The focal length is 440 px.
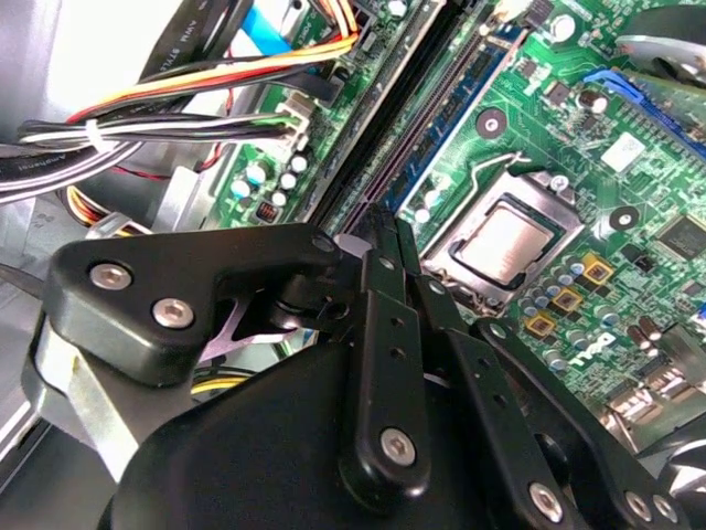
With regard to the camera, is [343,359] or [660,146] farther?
[660,146]

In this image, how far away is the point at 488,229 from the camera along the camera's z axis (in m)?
0.188

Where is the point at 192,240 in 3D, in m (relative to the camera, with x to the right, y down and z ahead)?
(-0.034, -0.005, 0.094)

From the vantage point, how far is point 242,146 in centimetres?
18.2

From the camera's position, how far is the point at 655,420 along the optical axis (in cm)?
22.9

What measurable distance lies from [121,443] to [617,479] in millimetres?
91

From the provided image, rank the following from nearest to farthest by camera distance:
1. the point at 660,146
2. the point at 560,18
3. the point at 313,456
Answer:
the point at 313,456 < the point at 560,18 < the point at 660,146

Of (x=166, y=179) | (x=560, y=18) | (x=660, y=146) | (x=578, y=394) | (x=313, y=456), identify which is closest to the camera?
(x=313, y=456)

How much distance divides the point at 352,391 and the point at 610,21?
0.514ft

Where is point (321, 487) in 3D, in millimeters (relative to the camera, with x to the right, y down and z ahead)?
(-4, 32, 62)

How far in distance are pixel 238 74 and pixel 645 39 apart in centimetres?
11.1

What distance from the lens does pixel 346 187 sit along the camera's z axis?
0.609 feet

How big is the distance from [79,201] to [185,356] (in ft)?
0.437

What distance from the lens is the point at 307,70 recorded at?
0.440 ft

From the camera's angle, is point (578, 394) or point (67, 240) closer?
point (67, 240)

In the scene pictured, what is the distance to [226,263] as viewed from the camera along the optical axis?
0.305 ft

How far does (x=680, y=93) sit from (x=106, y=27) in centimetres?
20.4

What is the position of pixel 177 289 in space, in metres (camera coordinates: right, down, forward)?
(-0.032, 0.005, 0.079)

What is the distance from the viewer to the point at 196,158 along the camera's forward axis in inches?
7.78

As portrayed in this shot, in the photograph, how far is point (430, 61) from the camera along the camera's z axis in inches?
6.21

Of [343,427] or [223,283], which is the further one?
[223,283]

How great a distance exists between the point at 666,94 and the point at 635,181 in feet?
0.193

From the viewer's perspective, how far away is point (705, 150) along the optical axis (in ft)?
0.526
